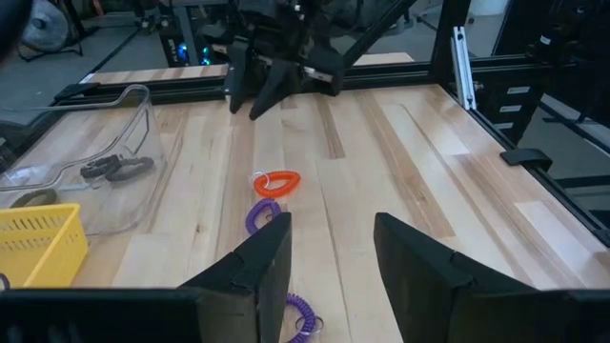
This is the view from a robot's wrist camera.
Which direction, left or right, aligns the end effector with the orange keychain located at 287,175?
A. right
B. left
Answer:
B. left
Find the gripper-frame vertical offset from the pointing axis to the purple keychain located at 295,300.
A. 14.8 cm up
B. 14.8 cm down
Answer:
B. 14.8 cm down
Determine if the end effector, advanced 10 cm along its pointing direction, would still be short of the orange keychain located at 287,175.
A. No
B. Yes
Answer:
B. Yes
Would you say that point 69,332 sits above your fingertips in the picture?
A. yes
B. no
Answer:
B. no
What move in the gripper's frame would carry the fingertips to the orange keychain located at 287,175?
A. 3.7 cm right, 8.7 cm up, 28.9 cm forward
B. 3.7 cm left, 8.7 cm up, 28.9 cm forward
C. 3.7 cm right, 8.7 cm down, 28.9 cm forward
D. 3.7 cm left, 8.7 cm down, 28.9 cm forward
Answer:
D. 3.7 cm left, 8.7 cm down, 28.9 cm forward
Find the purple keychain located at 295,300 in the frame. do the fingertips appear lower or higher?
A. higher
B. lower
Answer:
A. higher
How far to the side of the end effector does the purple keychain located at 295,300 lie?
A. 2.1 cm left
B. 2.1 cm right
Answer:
A. 2.1 cm left
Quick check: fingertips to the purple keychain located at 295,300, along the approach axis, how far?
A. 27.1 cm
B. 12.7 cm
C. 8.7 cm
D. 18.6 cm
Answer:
B. 12.7 cm
